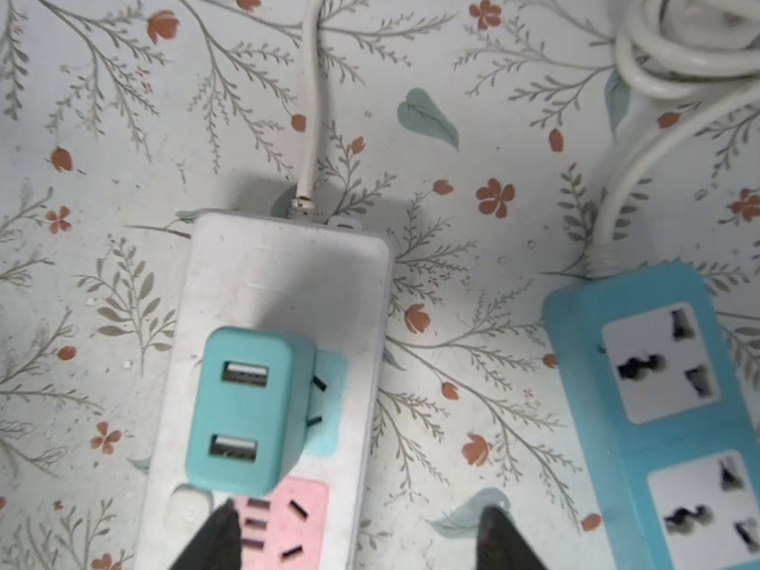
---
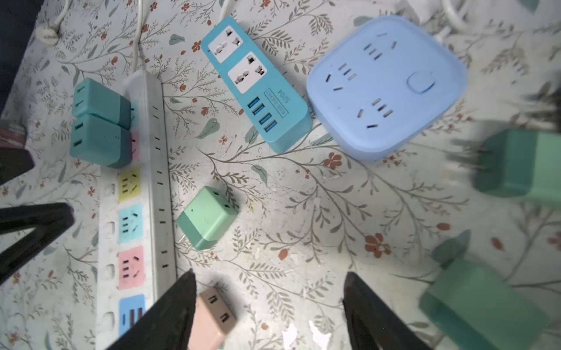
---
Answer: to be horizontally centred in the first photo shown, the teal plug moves right.
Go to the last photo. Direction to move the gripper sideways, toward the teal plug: left.
